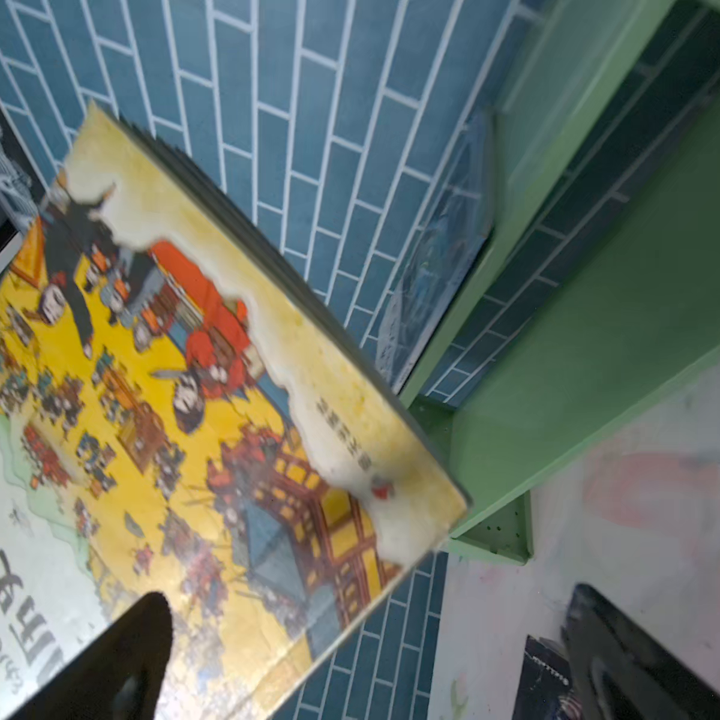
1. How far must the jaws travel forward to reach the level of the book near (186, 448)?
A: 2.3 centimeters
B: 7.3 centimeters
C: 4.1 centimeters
C
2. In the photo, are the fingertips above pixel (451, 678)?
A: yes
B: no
A
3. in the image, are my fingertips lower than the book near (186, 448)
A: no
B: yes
B
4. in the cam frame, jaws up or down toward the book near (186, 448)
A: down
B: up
B
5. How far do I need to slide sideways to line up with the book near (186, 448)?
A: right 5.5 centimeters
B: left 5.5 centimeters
B
